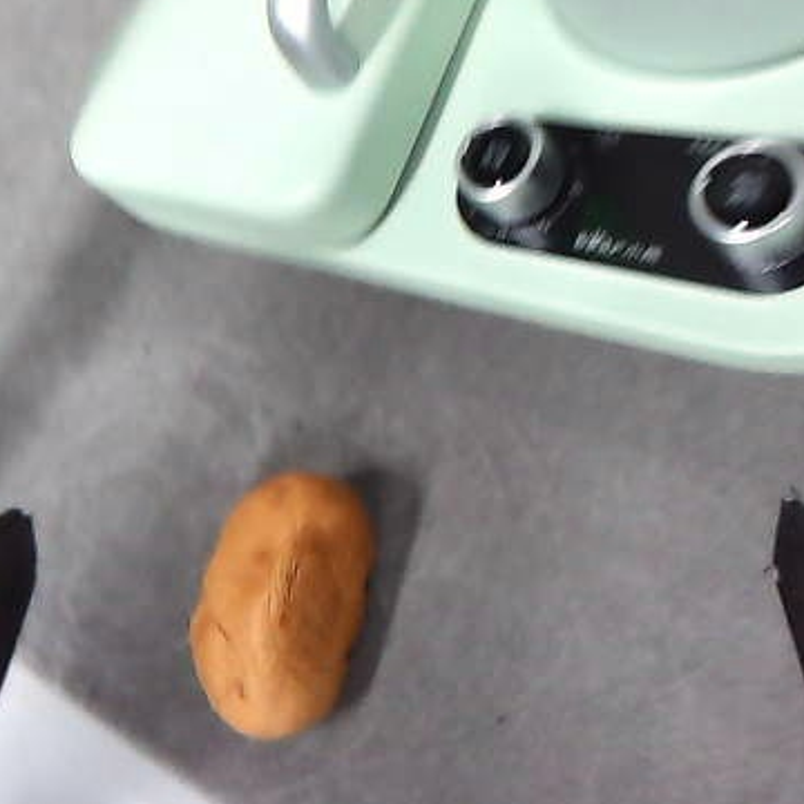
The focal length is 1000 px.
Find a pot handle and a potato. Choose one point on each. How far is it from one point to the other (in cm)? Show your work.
Pot handle: at (309, 39), depth ≈ 35.2 cm
Potato: at (280, 613), depth ≈ 34.5 cm
Difference across the image ≈ 19.9 cm
Depth difference = 35.2 − 34.5 = 0.7 cm
Distance = √(difference across the image² + depth difference²) = √(19.9² + 0.7²) = 19.9 cm
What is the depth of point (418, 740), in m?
0.351
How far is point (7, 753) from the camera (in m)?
0.444
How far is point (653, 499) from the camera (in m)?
0.340
